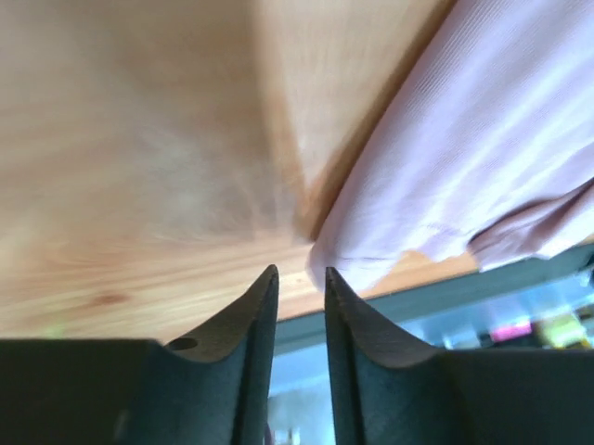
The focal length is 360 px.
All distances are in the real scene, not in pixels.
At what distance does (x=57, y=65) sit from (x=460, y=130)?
0.356 feet

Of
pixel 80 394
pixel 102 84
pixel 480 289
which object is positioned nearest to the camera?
pixel 80 394

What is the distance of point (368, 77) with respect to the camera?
96 mm

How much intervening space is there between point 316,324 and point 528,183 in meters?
0.205

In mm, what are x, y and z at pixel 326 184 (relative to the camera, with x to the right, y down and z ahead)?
(9, -15, 136)

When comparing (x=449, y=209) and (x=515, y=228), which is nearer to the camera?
(x=449, y=209)

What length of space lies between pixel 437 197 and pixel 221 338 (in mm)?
104

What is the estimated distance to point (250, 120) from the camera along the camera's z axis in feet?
0.323

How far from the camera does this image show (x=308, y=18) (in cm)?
7.7

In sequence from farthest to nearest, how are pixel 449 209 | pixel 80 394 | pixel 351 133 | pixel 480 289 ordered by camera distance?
pixel 480 289
pixel 449 209
pixel 351 133
pixel 80 394

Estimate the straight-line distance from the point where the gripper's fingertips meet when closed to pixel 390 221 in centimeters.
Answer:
4.3

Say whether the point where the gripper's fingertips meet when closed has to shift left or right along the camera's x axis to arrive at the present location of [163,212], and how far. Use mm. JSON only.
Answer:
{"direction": "left", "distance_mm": 47}

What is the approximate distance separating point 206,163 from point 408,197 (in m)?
0.076

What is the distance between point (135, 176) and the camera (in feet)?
0.346

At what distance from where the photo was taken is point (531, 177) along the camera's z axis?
16.5cm

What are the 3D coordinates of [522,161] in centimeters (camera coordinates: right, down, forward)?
(9.0, -2.6, 14.7)

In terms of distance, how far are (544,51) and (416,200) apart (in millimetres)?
62

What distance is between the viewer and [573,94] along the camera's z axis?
120 mm

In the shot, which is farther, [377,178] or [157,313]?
[157,313]

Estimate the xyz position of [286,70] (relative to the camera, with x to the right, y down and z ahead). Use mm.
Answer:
(-4, -37, 87)

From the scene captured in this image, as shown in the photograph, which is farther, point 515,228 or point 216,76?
point 515,228

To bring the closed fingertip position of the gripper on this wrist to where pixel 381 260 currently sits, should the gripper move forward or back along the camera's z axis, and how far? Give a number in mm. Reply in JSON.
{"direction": "forward", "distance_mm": 28}

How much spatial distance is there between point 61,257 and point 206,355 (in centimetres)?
10.1

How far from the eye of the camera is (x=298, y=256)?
187 millimetres

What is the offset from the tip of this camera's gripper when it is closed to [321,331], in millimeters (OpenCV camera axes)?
(18, 80, 191)

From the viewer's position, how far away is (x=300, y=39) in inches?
3.19

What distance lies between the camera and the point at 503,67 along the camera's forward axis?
0.101 meters
